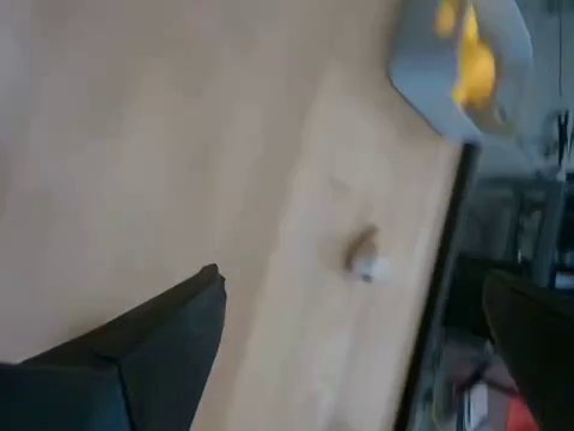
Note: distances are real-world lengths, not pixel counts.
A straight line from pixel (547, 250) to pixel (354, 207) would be 2.48 meters long.
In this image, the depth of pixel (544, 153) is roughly 3.62 meters.
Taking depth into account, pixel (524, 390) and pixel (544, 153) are 4.38 meters apart.
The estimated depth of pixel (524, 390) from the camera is 0.08 meters.
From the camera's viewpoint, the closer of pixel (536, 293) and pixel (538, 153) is pixel (536, 293).
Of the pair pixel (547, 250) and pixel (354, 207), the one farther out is pixel (547, 250).
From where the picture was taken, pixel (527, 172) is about 3.48 meters away.
